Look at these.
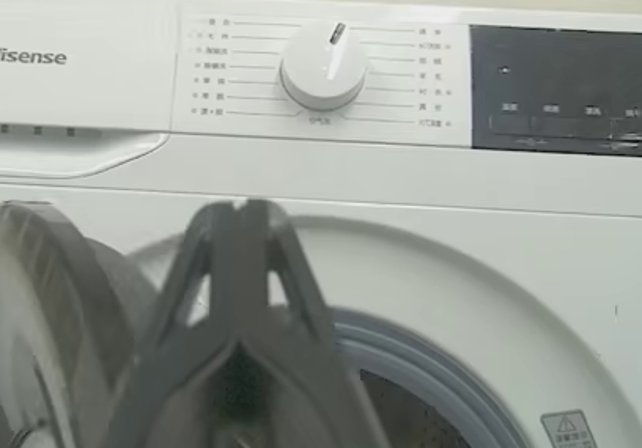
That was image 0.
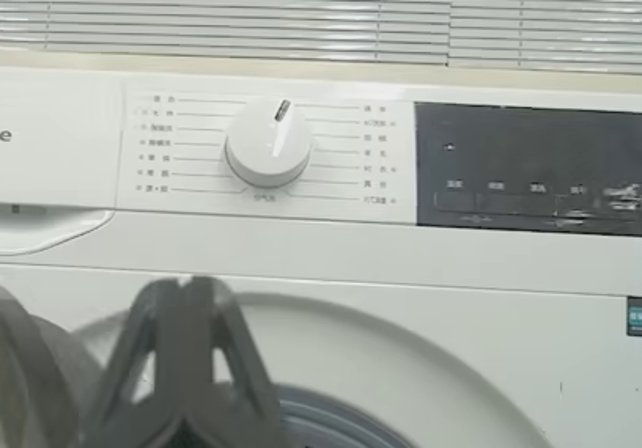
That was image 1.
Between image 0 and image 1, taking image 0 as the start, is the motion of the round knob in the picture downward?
yes
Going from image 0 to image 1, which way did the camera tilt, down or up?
up
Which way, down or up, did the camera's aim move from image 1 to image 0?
down
